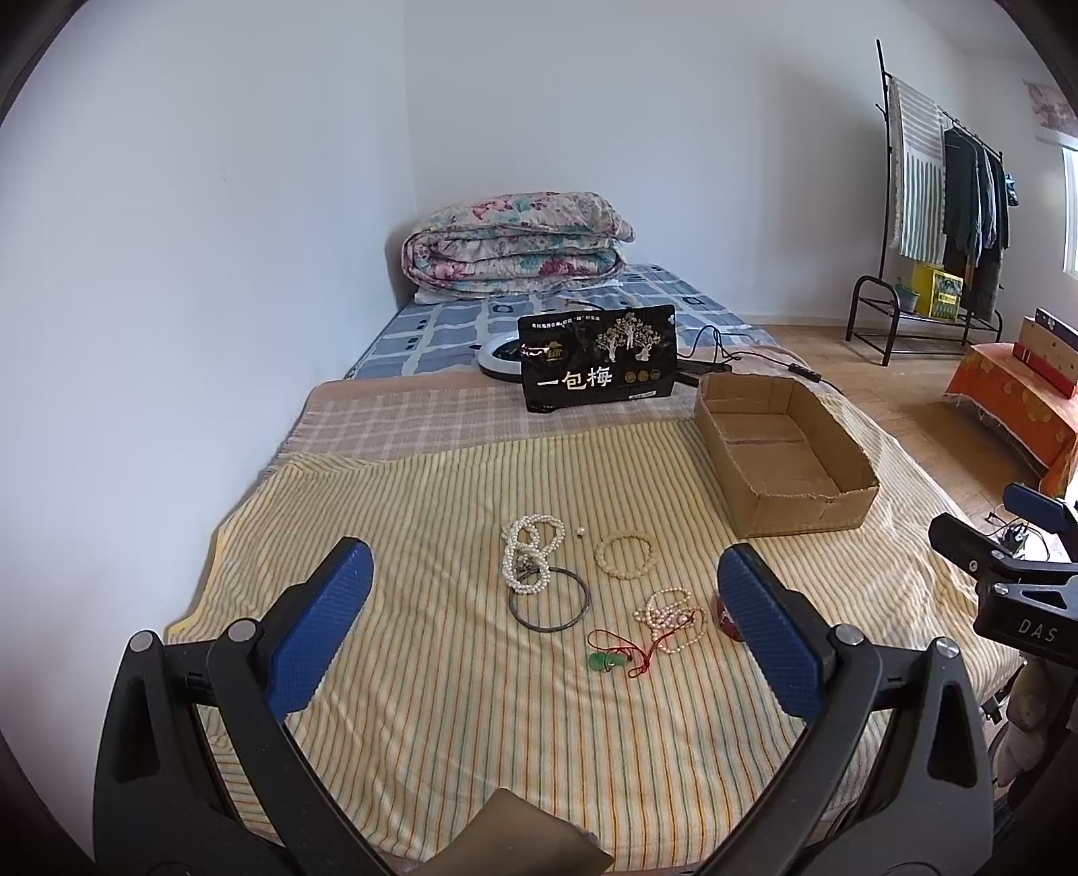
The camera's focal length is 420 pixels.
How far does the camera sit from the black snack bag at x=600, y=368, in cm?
It's roughly 59.7 centimeters from the lens.
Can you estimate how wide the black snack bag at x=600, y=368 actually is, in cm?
Best guess: 13.8 centimeters.
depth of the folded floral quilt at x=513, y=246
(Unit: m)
Depth: 1.216 meters.
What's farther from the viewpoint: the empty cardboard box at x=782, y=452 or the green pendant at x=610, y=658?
My answer is the empty cardboard box.
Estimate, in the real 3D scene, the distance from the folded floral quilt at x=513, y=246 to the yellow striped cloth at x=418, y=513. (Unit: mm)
My estimate is 1017 millimeters.
